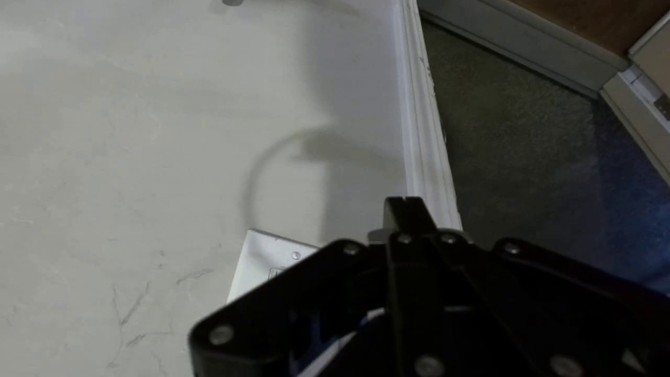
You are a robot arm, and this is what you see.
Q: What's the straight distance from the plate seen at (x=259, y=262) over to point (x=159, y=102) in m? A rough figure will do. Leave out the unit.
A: 0.2
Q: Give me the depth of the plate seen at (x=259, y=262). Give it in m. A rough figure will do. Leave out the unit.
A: 0.3
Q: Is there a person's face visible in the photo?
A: No, there is no face in view.
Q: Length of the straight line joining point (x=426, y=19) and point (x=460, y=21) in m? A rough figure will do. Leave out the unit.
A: 0.1
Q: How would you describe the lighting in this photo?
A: Dim, with soft shadows on the wall
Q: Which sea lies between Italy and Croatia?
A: The Adriatic Sea
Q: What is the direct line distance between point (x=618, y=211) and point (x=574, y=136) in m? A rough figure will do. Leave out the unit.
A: 0.3
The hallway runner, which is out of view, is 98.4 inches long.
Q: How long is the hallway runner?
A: 98.4 inches
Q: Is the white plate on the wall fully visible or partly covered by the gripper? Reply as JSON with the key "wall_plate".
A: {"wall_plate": "partly covered"}
